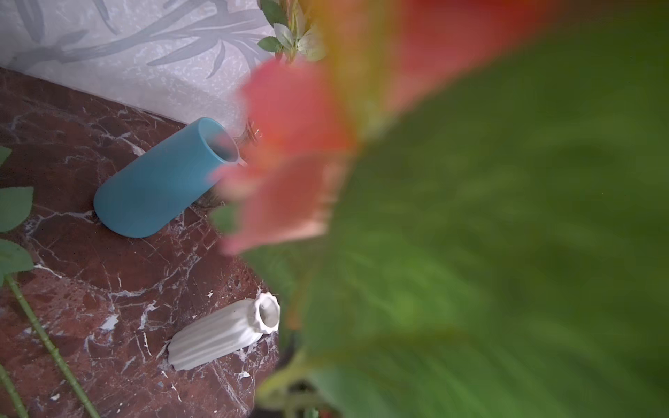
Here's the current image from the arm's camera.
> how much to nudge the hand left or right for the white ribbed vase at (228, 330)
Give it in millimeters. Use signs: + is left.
+140
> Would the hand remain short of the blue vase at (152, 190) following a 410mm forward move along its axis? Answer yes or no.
No
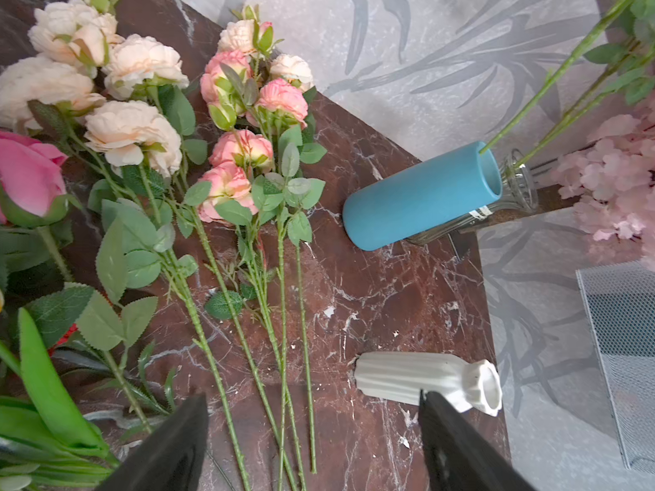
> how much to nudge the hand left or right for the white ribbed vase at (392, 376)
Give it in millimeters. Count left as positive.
-104
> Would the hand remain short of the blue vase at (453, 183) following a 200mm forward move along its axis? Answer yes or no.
Yes
